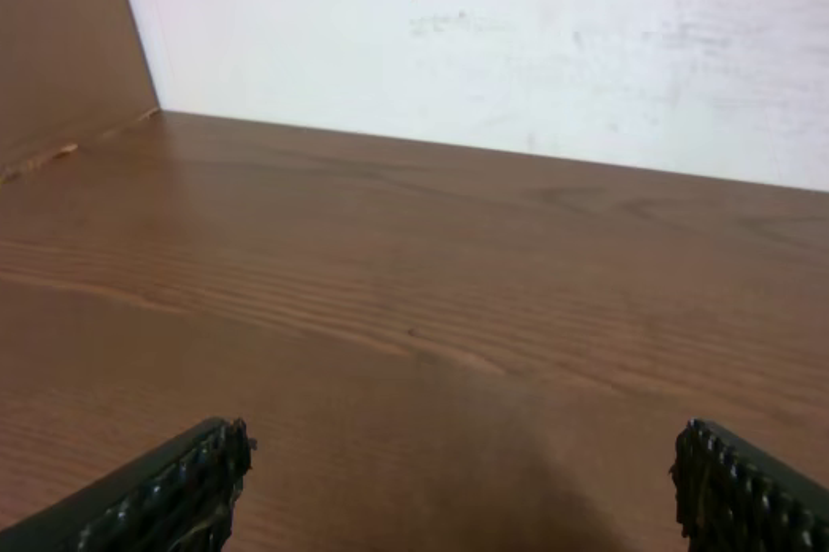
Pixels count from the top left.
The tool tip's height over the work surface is 16.0 cm.
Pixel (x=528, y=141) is 1.6 cm above the work surface.
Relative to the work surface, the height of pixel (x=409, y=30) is 12.4 cm.
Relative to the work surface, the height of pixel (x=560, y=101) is 6.6 cm.
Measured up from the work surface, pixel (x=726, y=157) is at 2.7 cm.
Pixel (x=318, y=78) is 6.2 cm above the work surface.
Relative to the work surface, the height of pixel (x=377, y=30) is 12.1 cm.
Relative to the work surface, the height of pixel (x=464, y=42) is 11.7 cm.
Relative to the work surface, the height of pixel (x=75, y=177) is 0.0 cm.
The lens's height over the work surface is 24.3 cm.
